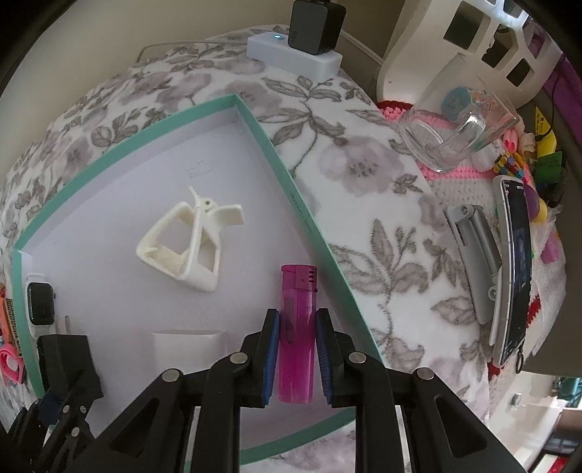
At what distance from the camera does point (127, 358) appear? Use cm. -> 11.0 cm
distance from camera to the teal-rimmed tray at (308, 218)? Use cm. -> 12.5 cm
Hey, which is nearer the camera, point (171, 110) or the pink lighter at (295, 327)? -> the pink lighter at (295, 327)
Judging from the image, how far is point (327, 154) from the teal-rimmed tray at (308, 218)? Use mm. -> 78 mm
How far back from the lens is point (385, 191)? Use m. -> 0.167 m
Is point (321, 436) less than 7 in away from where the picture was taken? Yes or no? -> yes
